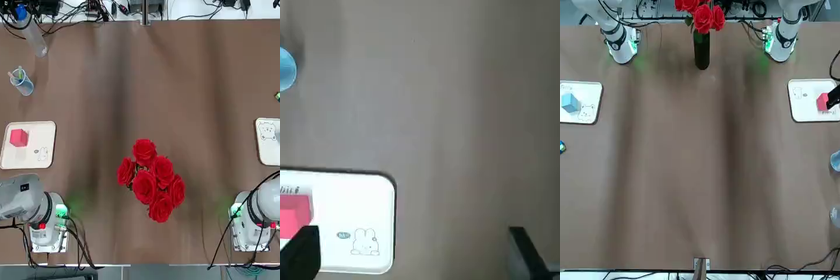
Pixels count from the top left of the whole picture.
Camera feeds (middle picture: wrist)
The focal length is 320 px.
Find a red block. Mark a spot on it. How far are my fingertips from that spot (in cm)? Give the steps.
Where the fingertips would meet: pixel (415, 231), depth ≈ 15.6 cm
Red block: pixel (287, 217), depth ≈ 57.3 cm
Forward = object depth - fingertip depth = 57.3 - 15.6 = 41.7 cm
Right of the fingertips ≈ -25.3 cm
Down from the fingertips ≈ 11.1 cm
Straight-line distance = √(forward² + right² + down²) = √(41.7² + (-25.3)² + 11.1²) = 50.0 cm
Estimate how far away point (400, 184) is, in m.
0.622
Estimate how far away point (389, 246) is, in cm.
65.4
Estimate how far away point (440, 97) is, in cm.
58.2
